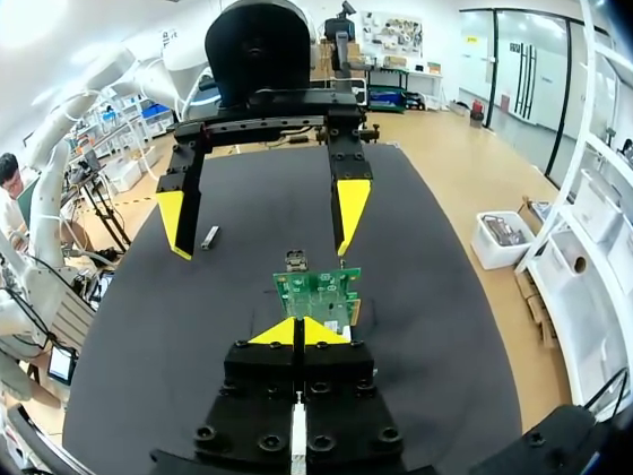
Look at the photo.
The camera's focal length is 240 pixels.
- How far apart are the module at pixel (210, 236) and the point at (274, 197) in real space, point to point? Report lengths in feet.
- 0.5 ft
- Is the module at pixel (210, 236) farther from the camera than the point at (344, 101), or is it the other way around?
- The module at pixel (210, 236)
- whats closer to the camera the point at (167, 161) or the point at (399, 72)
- The point at (167, 161)
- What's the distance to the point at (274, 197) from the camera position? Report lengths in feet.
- 1.6 ft
